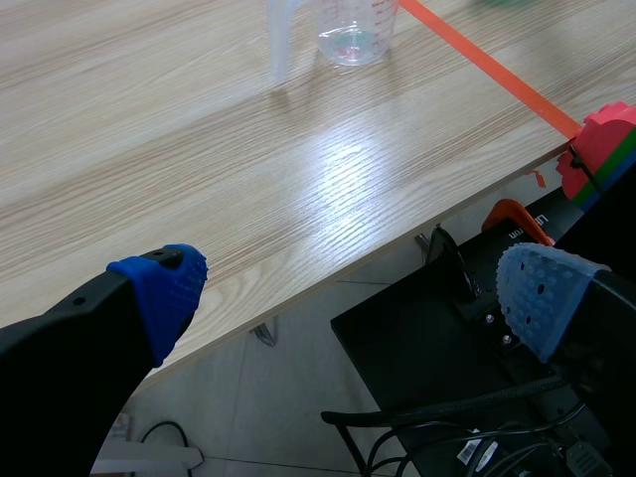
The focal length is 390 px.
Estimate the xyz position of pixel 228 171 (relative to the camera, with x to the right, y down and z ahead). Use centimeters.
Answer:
(-7.9, -6.4, 33.2)

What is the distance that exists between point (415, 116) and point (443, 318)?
0.847 feet

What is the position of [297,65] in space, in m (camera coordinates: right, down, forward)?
(-0.024, -0.183, 0.393)

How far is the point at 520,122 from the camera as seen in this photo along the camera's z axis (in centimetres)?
34.0

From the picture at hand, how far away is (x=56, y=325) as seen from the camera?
0.217ft

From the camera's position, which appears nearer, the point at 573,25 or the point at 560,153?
the point at 560,153

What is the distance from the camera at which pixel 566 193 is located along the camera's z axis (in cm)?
35.1

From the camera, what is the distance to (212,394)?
0.96 m

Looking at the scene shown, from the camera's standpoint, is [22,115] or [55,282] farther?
[22,115]

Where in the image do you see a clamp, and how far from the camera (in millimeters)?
[509,209], 535 millimeters

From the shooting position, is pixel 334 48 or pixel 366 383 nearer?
pixel 334 48

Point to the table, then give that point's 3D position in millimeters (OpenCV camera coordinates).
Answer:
(200, 169), at (-103, -66, 335)

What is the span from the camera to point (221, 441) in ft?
2.98

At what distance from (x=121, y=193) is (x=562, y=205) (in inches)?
21.93

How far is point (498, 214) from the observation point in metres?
0.56

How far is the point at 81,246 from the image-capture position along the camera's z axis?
30.4 centimetres

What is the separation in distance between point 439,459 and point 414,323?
153 mm

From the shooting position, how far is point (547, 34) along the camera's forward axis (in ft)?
1.29

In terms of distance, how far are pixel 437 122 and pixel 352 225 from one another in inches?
5.14
